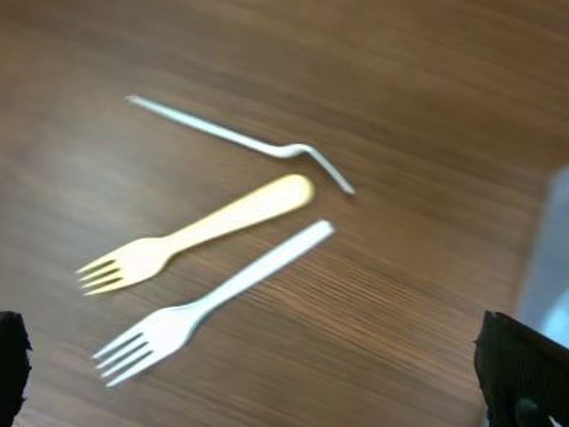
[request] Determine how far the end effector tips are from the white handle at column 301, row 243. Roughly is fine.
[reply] 0.22 metres from the fingertips.
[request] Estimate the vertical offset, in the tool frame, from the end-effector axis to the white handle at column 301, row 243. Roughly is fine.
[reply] Go 0.11 metres down.
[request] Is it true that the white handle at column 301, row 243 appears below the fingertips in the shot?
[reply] No.
